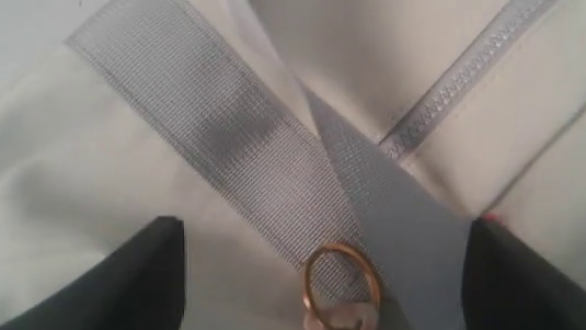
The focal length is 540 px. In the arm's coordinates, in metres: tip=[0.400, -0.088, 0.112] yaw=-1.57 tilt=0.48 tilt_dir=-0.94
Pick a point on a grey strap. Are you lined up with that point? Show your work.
Grey strap: pixel (215, 127)
Where the gripper would land: (253, 189)
Error right in the picture ~ -0.011 m
Error up in the picture ~ 0.020 m
Picture right, in the arm's axes = (cos(yaw), sin(yaw)) = (cos(-1.57), sin(-1.57)) = (0.001, -1.000)
Picture up, in the arm's axes = (-sin(yaw), cos(yaw)) = (1.000, 0.001)
Move = error right * picture right + error up * picture up = -0.011 * (0.001, -1.000) + 0.020 * (1.000, 0.001) = (0.020, 0.011) m
New position = tip + move = (0.400, -0.088) + (0.020, 0.011) = (0.420, -0.077) m
Length of the move = sqrt(0.020**2 + 0.011**2) = 0.023 m
Lined up (within 0.02 m)? 0.023 >= 0.02, so no
